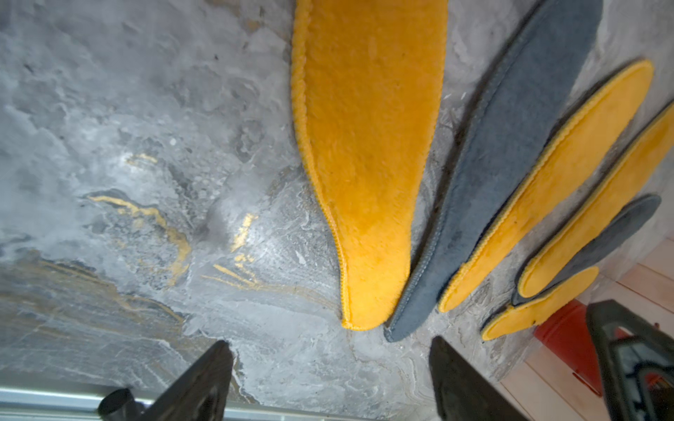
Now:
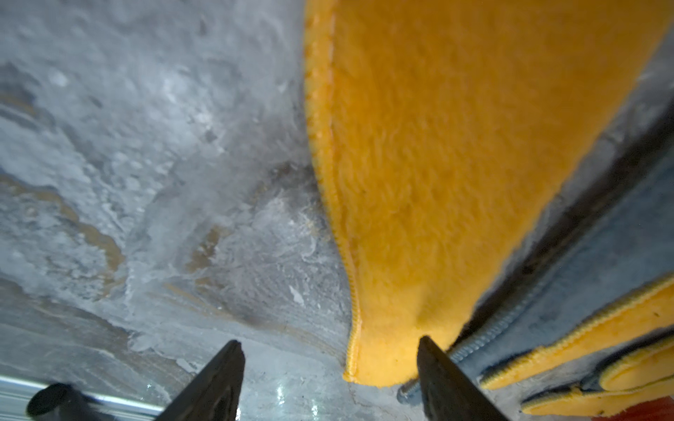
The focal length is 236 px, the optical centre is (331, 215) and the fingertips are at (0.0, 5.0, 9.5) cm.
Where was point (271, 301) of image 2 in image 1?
[284, 266]
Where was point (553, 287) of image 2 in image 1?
[449, 214]
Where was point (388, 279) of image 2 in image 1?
[355, 226]
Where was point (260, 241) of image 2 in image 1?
[276, 220]
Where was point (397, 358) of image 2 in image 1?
[375, 295]
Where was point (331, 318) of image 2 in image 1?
[325, 273]
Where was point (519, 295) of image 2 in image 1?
[434, 225]
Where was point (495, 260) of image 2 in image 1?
[410, 200]
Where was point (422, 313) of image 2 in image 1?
[381, 248]
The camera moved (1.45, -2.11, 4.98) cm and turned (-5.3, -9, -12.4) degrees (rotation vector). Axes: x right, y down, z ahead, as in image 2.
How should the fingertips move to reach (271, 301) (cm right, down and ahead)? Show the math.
Match in image 1: (284, 266)
Lens distortion: small
Without the rotation = (284, 266) rotated by (5.3, 9, 12.4) degrees = (315, 236)
Shift in y = 236 - 301 = -65 px
Pixels from centre = 236 - 215 = 21 px
Depth = (focal length * move down - pixels from centre * move ahead) / shift = (236 * (-2.11) - 21 * 4.98) / (-65) = (-497.96 - 104.58) / (-65) = -602.54 / (-65) = 9.3 cm
Right of the camera: about -2.3 cm
Down from the camera: about 3.2 cm
Offset = (right, down, depth) - fingertips = (-2.3, 3.2, 9.3) - (0.0, 5.0, 9.5) = (-2.3, -1.8, -0.2) cm
Between the fingers? maybe
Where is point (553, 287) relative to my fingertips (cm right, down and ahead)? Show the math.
Match in image 1: (449, 214)
Lens distortion: small
Without the rotation = (449, 214) rotated by (5.3, 9, 12.4) degrees = (499, 223)
Shift in y = 223 - 287 = -64 px
Pixels from centre = 223 - 215 = 8 px
Depth = (focal length * move down - pixels from centre * move ahead) / shift = (236 * (-2.11) - 8 * 4.98) / (-64) = (-497.96 - 39.84) / (-64) = -537.8 / (-64) = 8.4 cm
Right of the camera: about 8.0 cm
Down from the camera: about 2.4 cm
Offset = (right, down, depth) - fingertips = (8.0, 2.4, 8.4) - (0.0, 5.0, 9.5) = (8.0, -2.6, -1.1) cm
Between the fingers? no
